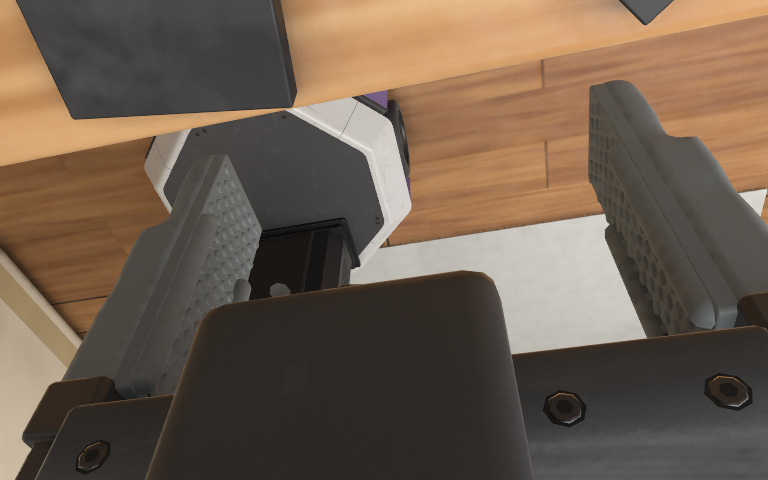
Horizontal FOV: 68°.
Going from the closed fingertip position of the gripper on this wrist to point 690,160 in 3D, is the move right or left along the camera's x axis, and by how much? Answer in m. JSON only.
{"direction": "right", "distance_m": 0.052}

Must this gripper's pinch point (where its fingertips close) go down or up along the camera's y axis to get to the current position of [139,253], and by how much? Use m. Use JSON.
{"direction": "down", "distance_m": 0.024}

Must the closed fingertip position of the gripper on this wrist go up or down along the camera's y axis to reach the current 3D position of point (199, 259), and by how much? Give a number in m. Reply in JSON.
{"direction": "down", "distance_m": 0.025}

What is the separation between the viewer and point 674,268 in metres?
0.093

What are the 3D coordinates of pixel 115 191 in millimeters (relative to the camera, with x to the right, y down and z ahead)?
(-652, -118, 1389)

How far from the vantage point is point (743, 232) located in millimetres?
93

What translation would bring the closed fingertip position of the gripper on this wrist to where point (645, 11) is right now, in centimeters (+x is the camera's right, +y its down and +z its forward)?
(14.1, -10.9, 16.7)

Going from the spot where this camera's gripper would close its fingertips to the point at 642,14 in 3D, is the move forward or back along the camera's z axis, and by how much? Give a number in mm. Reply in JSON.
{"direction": "forward", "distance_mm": 168}

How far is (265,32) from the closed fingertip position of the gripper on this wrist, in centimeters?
22.4

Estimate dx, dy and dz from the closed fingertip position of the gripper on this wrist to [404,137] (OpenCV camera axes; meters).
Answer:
(0.037, -0.201, 1.080)

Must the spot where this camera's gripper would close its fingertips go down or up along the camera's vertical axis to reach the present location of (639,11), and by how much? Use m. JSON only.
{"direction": "up", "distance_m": 0.109}

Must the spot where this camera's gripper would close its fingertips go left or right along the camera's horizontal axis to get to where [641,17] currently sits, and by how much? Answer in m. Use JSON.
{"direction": "right", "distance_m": 0.140}

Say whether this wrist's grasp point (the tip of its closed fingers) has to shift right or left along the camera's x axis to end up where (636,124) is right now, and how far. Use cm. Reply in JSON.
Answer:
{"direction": "right", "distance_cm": 4.7}

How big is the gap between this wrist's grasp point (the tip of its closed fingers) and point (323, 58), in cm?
24.3

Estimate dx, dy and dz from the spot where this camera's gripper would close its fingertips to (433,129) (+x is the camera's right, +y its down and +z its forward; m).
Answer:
(0.102, -0.223, 1.105)

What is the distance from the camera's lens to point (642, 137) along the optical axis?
4.67 inches

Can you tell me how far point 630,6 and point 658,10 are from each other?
16mm

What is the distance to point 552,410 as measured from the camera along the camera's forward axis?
66 mm
